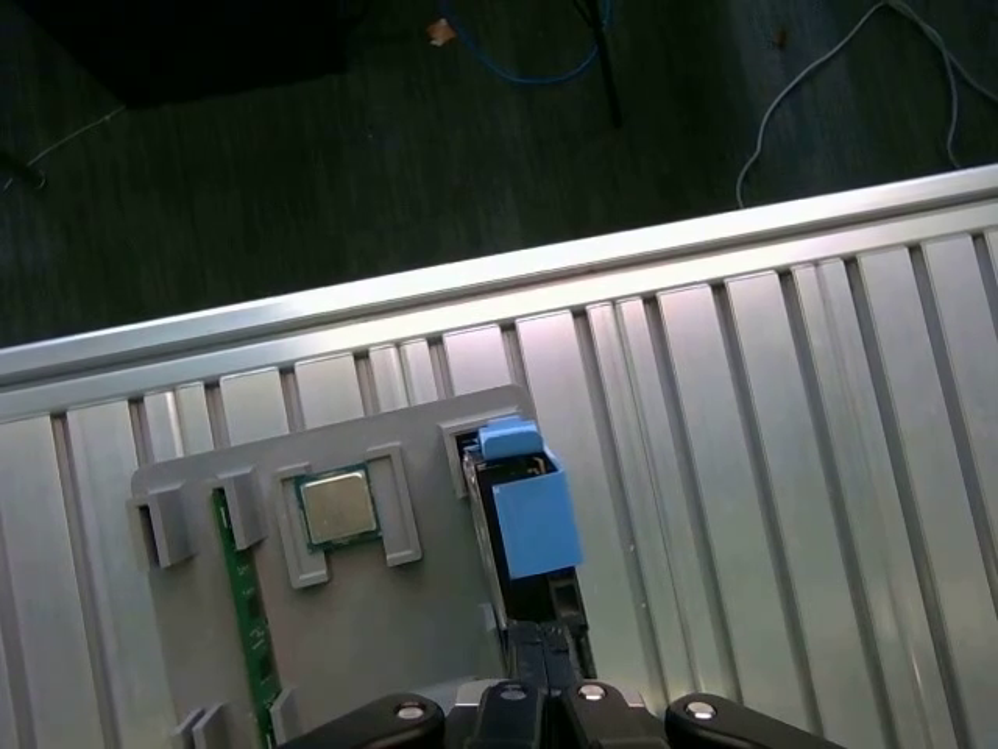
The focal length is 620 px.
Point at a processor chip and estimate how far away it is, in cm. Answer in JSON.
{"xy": [337, 506], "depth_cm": 30.0}
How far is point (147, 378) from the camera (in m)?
0.316
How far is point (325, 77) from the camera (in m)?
1.139
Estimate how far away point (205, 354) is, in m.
0.320
